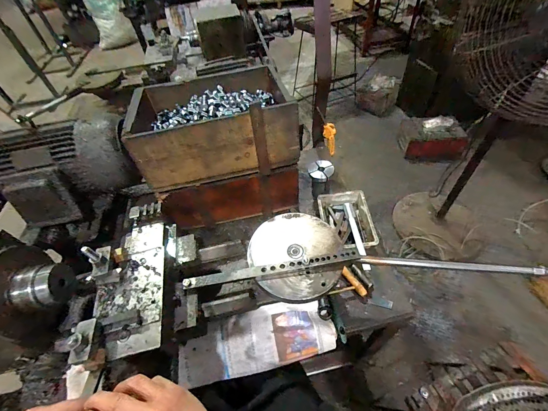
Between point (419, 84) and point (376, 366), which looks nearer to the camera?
point (376, 366)

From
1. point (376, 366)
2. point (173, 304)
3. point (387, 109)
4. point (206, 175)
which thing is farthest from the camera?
point (387, 109)

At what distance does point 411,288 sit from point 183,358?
3.974 ft

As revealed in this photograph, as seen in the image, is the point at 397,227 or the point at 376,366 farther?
the point at 397,227

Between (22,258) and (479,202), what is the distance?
2.05 meters

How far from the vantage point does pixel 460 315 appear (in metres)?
1.27

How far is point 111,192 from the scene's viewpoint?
2.497 feet

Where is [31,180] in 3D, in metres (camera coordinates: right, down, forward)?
(-0.533, -0.056, 0.592)

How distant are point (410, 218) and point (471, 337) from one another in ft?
2.03

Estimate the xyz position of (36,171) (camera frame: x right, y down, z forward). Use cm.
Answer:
(-53.5, -7.7, 60.6)

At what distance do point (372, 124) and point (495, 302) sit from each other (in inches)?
59.04

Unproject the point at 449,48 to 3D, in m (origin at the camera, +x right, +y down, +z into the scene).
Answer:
(1.170, -1.051, 1.800)

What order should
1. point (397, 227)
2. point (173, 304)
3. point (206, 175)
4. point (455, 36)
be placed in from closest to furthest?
point (173, 304) → point (206, 175) → point (397, 227) → point (455, 36)

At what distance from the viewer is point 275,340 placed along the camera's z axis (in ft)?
1.79

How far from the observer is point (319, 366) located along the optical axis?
1.00 m

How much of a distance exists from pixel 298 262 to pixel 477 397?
434 mm

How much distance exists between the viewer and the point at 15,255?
458mm

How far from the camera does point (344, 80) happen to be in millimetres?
2502

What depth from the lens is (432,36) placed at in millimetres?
1845

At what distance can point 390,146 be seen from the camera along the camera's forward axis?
2.06 m

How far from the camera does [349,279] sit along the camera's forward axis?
61.1 centimetres

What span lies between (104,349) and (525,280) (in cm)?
173.4
